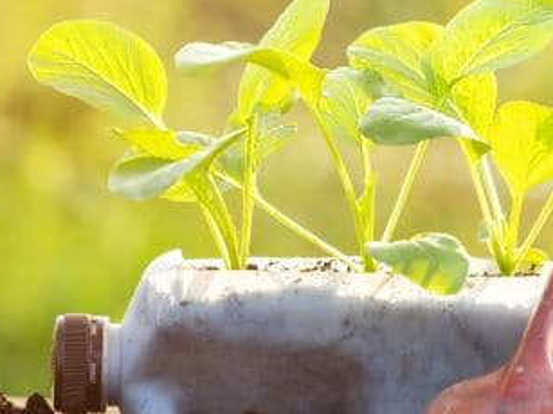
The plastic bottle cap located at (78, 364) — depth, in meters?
1.018 m
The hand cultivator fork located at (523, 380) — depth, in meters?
0.951 m
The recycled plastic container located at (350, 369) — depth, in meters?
0.992 m
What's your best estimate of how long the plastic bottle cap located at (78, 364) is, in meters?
0.041 m
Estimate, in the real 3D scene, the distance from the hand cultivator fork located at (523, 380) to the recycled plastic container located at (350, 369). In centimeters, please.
7.5 cm
